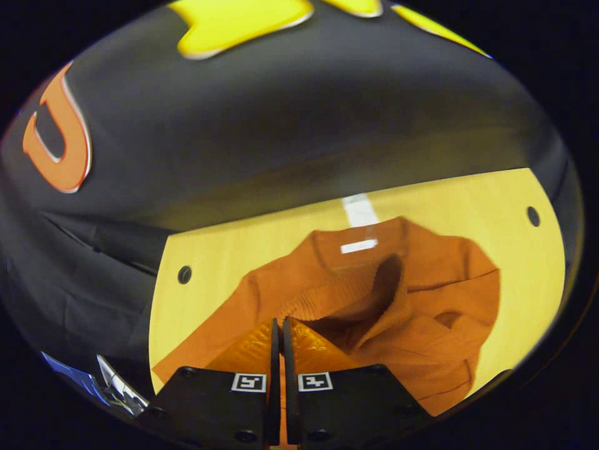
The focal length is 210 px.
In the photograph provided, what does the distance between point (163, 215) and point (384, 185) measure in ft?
1.505

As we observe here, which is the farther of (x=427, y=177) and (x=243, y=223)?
(x=243, y=223)

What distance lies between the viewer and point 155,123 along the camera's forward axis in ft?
0.478

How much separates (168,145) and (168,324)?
49.1 centimetres

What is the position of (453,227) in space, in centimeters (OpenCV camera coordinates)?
(29.2, 0.3, 29.4)

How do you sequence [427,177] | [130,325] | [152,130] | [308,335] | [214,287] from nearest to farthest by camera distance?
[308,335] < [152,130] < [427,177] < [214,287] < [130,325]

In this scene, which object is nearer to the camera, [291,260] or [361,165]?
[361,165]

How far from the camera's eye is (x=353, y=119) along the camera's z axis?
0.611ft

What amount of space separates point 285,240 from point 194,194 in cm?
20.1

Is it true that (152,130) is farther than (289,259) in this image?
No

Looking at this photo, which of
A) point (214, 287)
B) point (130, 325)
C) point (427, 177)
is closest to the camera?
point (427, 177)

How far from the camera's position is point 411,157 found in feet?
0.858

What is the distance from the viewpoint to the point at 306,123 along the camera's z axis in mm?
190

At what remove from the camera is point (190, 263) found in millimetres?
452

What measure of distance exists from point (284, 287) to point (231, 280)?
0.129 meters

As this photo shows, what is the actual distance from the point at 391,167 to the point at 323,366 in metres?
0.317

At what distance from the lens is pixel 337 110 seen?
17.3cm

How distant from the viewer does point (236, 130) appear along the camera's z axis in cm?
18.7

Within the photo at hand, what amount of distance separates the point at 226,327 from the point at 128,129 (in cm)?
41.8

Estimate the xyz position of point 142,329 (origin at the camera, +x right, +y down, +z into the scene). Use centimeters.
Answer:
(-73.9, 57.2, 60.8)

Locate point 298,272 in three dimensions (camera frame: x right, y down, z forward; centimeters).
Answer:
(-0.1, 9.5, 34.3)

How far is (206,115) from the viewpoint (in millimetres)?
160

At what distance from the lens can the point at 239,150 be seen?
8.64 inches
